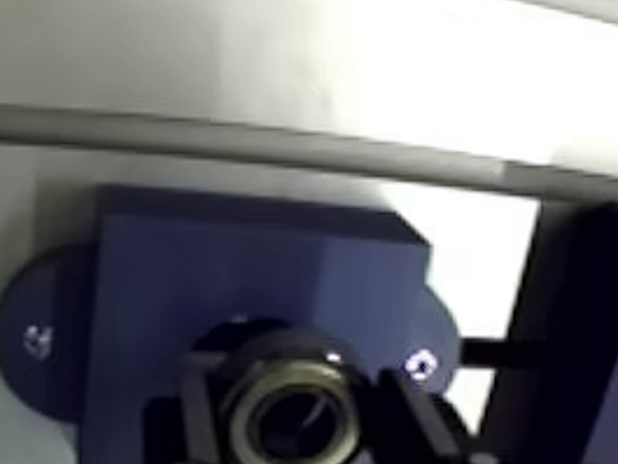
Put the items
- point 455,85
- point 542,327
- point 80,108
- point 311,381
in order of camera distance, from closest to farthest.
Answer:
1. point 311,381
2. point 80,108
3. point 455,85
4. point 542,327

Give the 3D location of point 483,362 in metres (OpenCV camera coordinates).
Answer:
(0.051, 0.036, 0.252)

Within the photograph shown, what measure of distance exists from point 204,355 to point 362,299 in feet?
0.126

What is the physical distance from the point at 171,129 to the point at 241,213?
0.096 feet

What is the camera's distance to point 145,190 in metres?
0.205

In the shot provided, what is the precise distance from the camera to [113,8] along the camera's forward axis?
19.2cm

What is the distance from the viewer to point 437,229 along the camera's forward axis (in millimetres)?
230

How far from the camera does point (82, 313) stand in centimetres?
20.2

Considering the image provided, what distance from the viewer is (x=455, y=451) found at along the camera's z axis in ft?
0.477

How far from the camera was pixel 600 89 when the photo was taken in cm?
22.8

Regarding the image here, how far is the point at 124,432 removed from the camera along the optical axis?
0.651 ft

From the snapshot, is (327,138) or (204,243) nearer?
(204,243)

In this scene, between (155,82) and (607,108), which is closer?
(155,82)

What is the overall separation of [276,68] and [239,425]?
8.3cm

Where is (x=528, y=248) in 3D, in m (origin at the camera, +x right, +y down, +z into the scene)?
(0.060, 0.004, 0.239)

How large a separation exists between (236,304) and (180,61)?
0.056 meters

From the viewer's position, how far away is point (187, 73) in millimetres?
201

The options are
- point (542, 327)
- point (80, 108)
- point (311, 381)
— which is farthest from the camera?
point (542, 327)

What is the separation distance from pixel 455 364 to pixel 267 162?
0.240 ft

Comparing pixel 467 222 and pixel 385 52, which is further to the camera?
pixel 467 222

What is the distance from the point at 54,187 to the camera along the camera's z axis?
0.666ft

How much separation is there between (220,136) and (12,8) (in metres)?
0.058

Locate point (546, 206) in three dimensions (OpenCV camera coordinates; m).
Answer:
(0.064, -0.008, 0.236)
